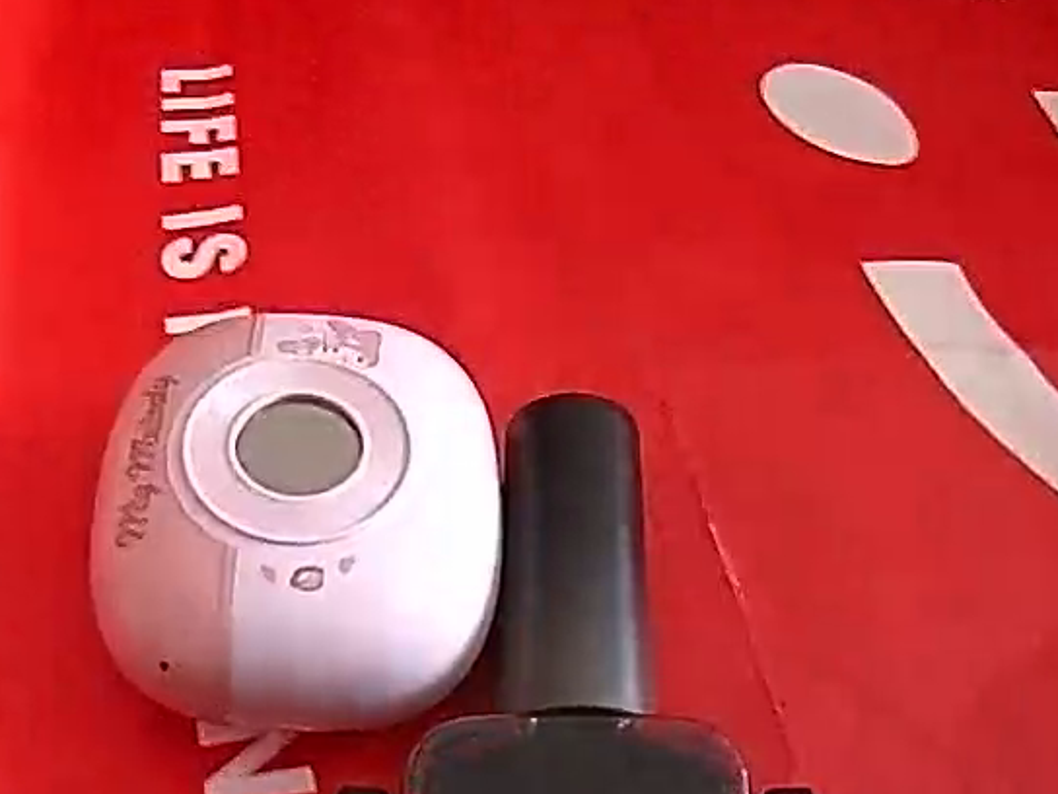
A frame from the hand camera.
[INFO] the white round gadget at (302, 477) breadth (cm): 4
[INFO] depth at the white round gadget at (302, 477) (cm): 12
